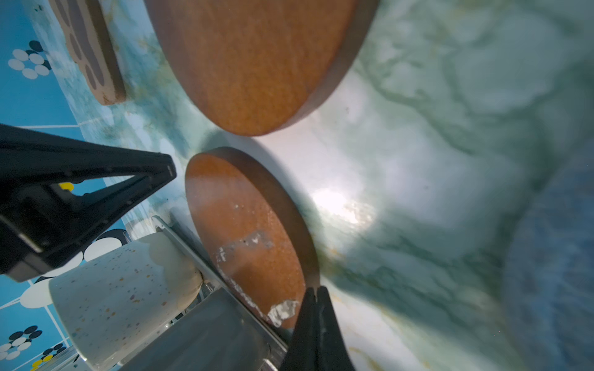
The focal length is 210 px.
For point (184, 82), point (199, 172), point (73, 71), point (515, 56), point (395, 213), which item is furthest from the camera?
point (73, 71)

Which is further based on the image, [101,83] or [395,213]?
[101,83]

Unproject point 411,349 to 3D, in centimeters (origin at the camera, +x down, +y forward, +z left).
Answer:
(6.5, 8.5, -4.0)

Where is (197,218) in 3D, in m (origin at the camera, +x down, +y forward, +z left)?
(0.025, 0.147, 0.083)

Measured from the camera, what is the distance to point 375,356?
101 mm

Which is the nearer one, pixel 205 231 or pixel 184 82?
pixel 184 82

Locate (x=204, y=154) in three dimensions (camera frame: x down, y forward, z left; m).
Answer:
(-0.013, 0.108, 0.057)

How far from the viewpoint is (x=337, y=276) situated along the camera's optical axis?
96 millimetres

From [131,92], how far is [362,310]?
22.8 cm

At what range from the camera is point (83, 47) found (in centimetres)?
18.4

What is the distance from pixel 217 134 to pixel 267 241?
6.3cm

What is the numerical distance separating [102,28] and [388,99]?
221mm

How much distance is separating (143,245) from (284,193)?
203 millimetres

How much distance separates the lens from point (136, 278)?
0.614 ft

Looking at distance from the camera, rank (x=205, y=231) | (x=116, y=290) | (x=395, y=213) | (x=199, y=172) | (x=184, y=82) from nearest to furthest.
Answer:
(x=395, y=213), (x=184, y=82), (x=199, y=172), (x=205, y=231), (x=116, y=290)

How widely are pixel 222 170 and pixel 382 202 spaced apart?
0.076m

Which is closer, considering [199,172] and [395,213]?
[395,213]

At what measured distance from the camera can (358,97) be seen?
0.202 feet

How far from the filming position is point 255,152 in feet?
0.328

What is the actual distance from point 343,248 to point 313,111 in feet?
0.174

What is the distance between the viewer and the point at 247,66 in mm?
68

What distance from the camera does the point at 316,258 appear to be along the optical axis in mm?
100

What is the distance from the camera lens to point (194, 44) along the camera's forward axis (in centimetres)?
8.1
